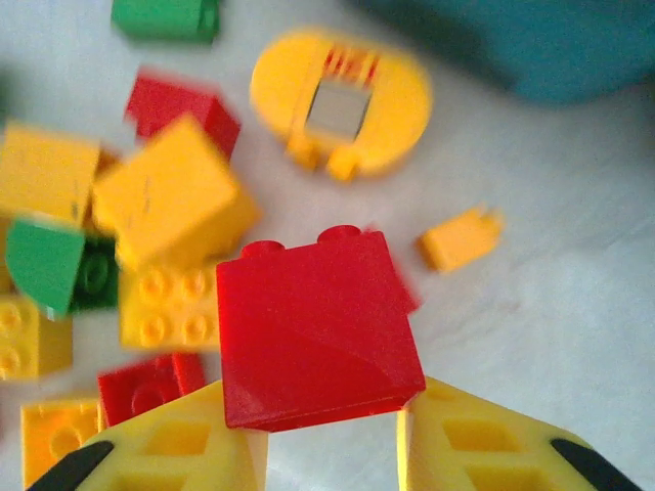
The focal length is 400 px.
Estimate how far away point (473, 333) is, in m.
0.16
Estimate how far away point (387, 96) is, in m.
0.14
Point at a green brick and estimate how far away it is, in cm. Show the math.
Position in the image: (144, 19)
Edge pixels: (112, 21), (218, 21)
Size in the image = 218 - 112 = 106 px
Physical size ≈ 4.4 cm
Distance from the camera = focal length × physical size / size in the image = 400 × 4.4 / 106 = 16.6 cm
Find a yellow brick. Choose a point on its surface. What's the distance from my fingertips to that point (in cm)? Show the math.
Where the fingertips would meet: at (329, 398), depth ≈ 9.3 cm
Yellow brick: at (176, 207), depth ≈ 12.2 cm
Forward = object depth - fingertip depth = 12.2 - 9.3 = 2.9 cm
Right of the fingertips ≈ -4.6 cm
Down from the fingertips ≈ -4.7 cm
Distance = √(forward² + right² + down²) = √(2.9² + (-4.6)² + (-4.7)²) = 7.2 cm
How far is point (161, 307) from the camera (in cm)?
14.9
